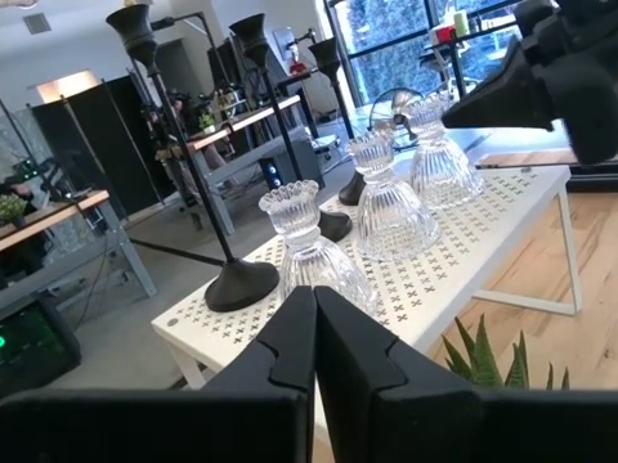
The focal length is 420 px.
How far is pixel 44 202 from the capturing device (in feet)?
9.898

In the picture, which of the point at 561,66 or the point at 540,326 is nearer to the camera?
the point at 561,66

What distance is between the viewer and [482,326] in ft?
0.894

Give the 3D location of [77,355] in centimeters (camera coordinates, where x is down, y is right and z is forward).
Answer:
(75.9, -141.2, 242.5)

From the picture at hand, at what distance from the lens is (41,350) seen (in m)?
2.289

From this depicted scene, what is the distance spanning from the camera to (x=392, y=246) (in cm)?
34.6

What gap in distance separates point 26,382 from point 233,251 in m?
1.549

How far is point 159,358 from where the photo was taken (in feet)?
7.158

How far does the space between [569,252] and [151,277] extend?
10.590ft

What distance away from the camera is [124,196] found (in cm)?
479.4

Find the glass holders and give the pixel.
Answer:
(307,251)

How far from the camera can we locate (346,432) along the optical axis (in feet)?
0.244

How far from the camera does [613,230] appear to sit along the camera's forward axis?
1.892 ft

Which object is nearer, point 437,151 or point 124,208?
point 437,151

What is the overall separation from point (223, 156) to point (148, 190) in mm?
1832

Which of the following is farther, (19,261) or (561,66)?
(19,261)

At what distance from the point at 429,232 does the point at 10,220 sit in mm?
2863

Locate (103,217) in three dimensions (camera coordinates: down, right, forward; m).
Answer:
(-0.095, -1.440, 2.815)
